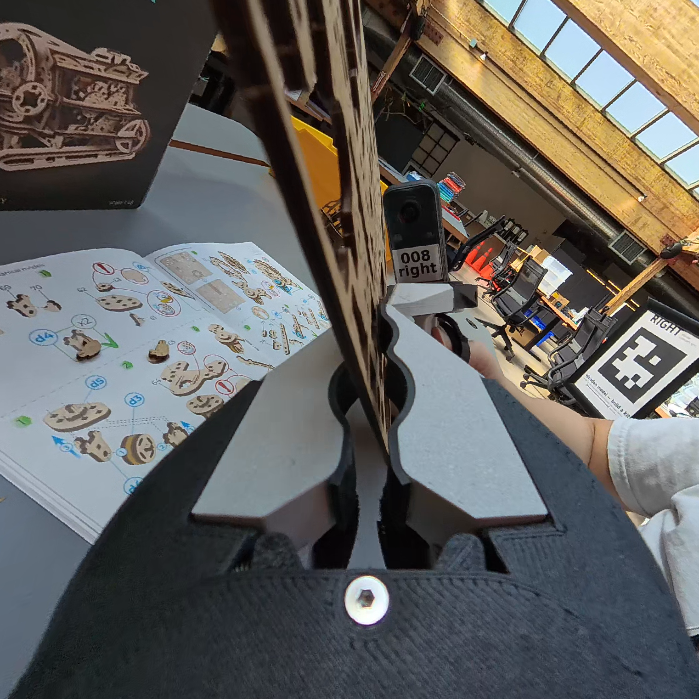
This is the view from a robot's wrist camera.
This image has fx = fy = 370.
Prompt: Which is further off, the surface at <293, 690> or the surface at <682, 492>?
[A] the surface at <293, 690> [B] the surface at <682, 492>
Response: [B] the surface at <682, 492>

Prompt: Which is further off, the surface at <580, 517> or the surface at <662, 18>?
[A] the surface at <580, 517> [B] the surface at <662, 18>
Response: [B] the surface at <662, 18>

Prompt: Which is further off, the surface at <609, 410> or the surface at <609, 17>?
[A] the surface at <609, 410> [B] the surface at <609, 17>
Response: [B] the surface at <609, 17>

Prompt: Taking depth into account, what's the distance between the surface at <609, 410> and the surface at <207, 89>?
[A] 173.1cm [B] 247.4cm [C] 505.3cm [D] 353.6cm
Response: [D] 353.6cm

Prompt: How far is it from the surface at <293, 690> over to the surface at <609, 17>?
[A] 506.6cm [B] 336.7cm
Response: [A] 506.6cm

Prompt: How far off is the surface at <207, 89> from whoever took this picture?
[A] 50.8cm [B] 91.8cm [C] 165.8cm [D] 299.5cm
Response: [D] 299.5cm

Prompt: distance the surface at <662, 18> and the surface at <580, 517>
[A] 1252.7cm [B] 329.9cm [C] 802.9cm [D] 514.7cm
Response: [D] 514.7cm

